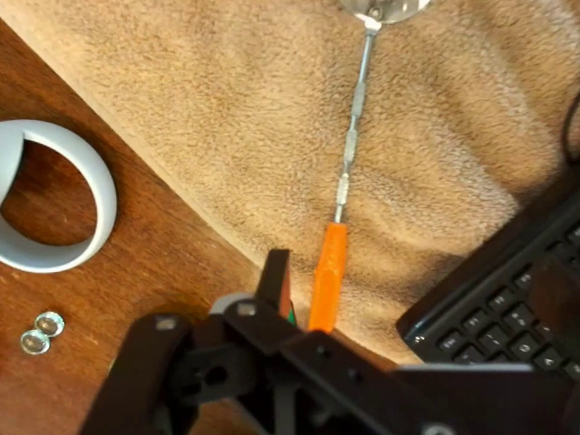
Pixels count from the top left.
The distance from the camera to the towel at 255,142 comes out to 277 mm.
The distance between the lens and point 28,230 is 314 mm.
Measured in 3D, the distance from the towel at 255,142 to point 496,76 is 144 mm.
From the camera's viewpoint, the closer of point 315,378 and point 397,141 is point 315,378.
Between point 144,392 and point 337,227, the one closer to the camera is point 144,392.
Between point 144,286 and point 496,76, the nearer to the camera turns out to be point 496,76.
